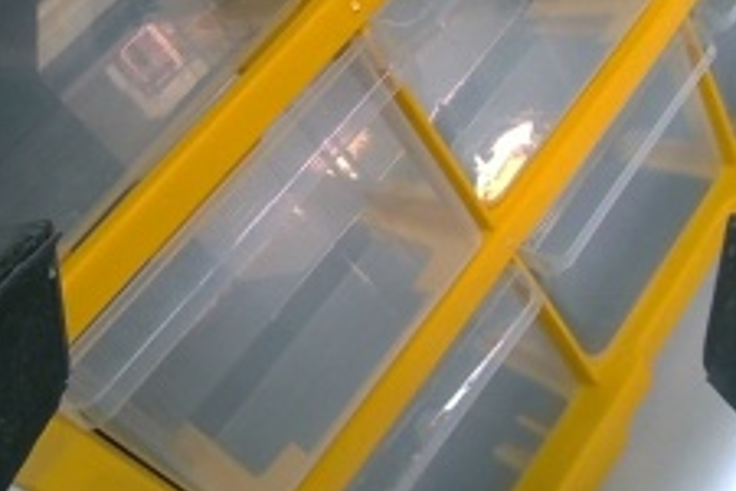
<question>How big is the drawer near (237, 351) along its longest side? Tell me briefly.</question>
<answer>Taking its longest dimension, the drawer near (237, 351) measures about 11.4 cm.</answer>
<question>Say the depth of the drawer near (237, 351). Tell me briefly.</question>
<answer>The drawer near (237, 351) is at a depth of 18.5 cm.</answer>
